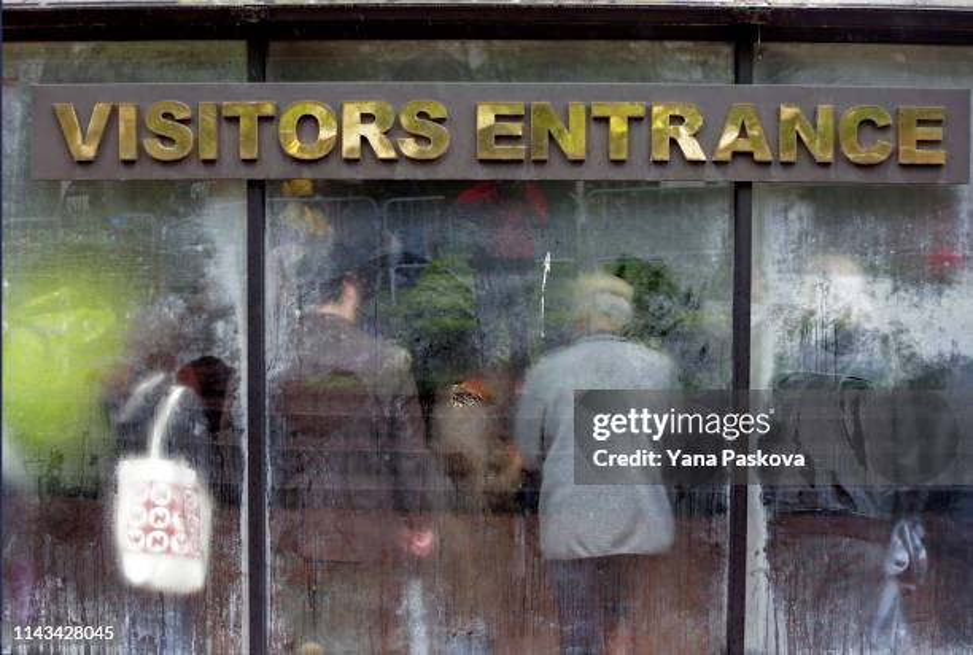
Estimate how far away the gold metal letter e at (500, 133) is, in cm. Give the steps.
Edge pixels: (500, 102), (500, 161)
Real size ≈ 29.7 cm
Size in pixels = 161 - 102 = 59 px
Focal length ≈ 880 px
Depth = focal length × real size / size in pixels = 880 × 29.7 / 59 = 443.0 cm
